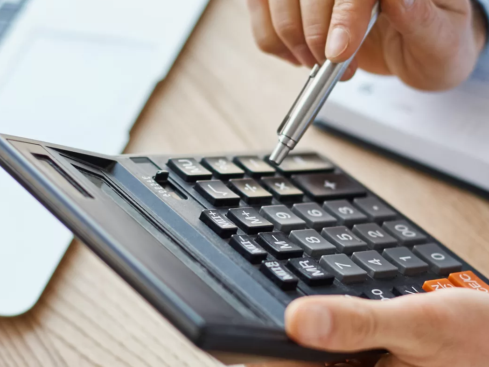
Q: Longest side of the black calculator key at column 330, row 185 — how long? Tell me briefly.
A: close to 0.031 meters
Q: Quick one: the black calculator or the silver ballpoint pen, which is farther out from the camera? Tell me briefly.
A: The silver ballpoint pen, it's more distant.
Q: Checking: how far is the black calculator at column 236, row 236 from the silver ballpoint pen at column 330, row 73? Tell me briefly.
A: Around 0.110 meters.
